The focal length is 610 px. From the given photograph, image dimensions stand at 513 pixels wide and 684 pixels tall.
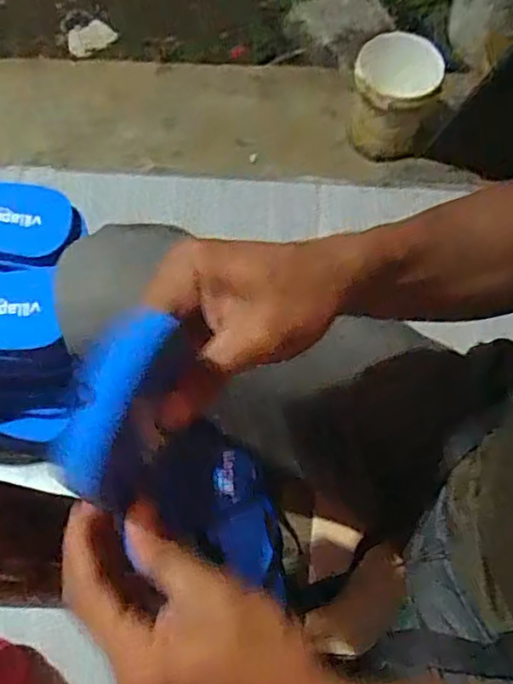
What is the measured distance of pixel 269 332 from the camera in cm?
26.3

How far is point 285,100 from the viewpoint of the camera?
1.094 m

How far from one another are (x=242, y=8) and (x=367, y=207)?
79.1 cm

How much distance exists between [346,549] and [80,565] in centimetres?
39.0

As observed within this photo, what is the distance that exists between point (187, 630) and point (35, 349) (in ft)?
1.152

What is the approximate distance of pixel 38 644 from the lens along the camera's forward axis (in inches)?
23.83

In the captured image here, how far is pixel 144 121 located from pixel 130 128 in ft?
0.089

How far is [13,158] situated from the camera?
106.8 centimetres

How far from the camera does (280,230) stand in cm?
84.9

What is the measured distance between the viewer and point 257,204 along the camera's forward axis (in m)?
0.855

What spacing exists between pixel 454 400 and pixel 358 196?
46.6cm

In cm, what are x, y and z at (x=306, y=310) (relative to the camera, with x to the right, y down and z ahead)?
(2.1, -1.0, 27.2)

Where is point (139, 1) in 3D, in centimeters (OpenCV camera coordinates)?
(-25.2, -68.4, 145.2)

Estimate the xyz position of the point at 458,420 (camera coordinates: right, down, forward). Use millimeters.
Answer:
(152, 66, 465)

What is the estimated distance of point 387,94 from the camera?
3.123ft

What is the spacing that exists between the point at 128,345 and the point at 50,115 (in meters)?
0.998

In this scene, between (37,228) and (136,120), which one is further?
(136,120)

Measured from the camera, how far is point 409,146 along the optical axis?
1.068m

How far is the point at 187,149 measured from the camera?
3.467ft
